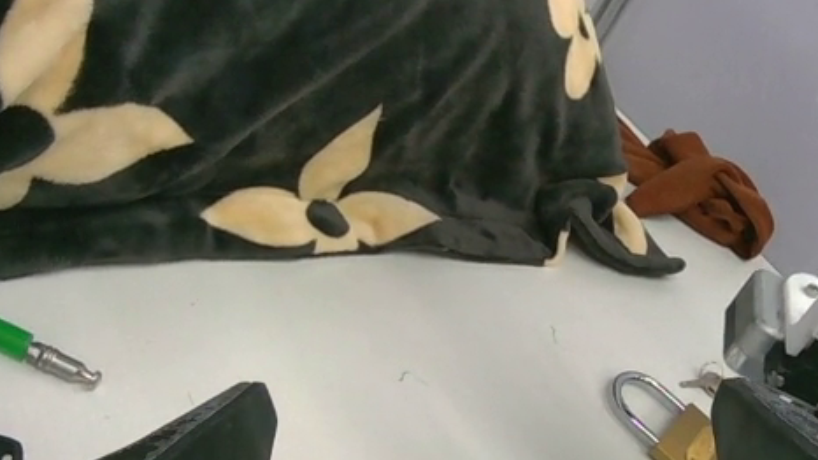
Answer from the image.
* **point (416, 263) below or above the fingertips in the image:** above
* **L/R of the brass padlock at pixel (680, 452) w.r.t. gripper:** right
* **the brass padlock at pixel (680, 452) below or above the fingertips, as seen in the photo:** below
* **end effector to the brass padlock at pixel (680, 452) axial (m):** 0.158
